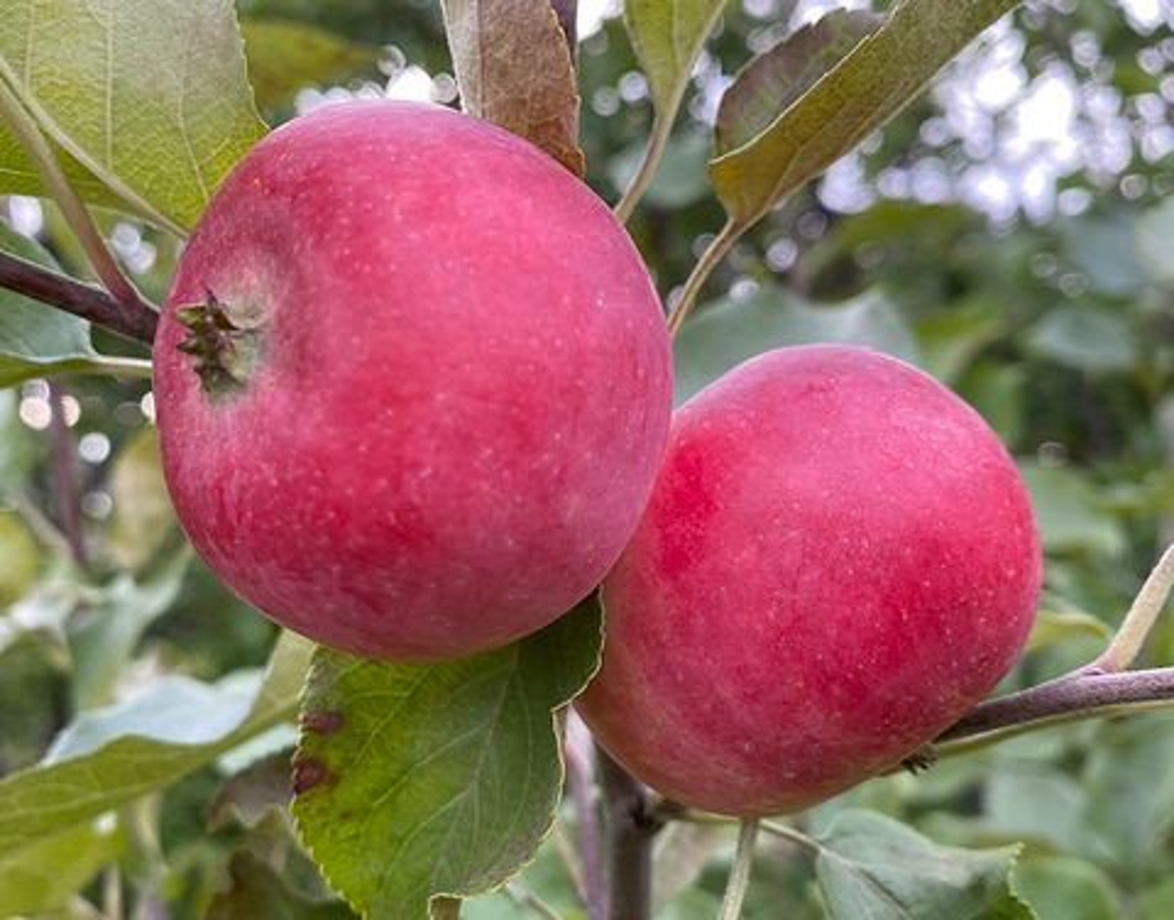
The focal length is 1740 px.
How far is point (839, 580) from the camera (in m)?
0.198
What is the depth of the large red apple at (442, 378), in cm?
16.8
